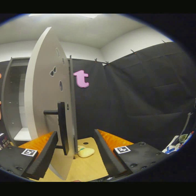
distance point 121,61 and the wooden table located at 88,166 Answer: about 145.8cm
What is the depth value of point 101,164? Answer: about 45.6cm
how far apart point 110,156 and point 101,164 Answer: about 58.6cm
Hey, which is nearer the camera, the wooden table located at 88,166 or point 121,61? Answer: the wooden table located at 88,166
Does point 138,61 lie farther from the camera than point 116,157? True or false? Answer: true
Report the depth value at point 132,61. Answer: about 111.6cm
